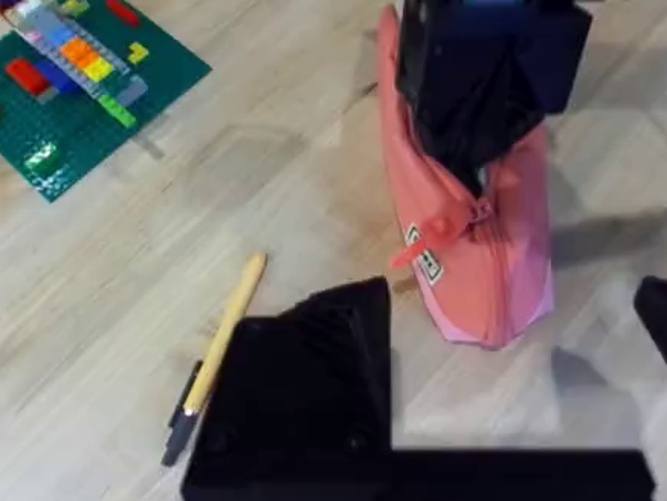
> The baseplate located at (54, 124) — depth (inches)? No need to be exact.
about 18 inches
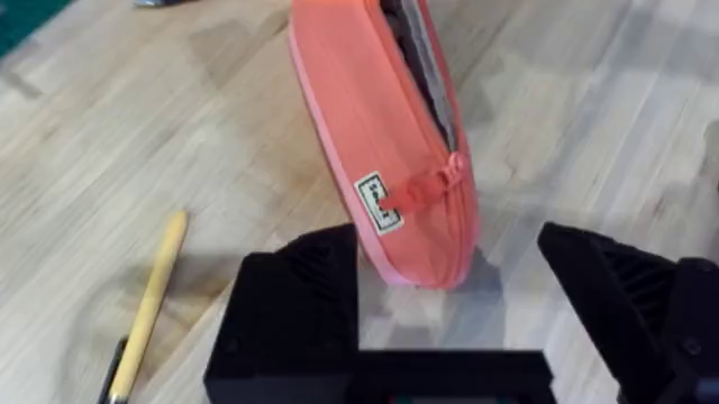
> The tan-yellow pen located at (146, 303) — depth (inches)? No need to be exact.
about 9 inches
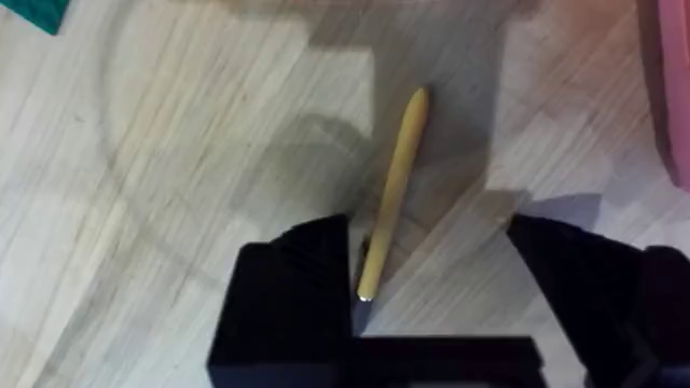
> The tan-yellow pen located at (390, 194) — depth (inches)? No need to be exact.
about 8 inches
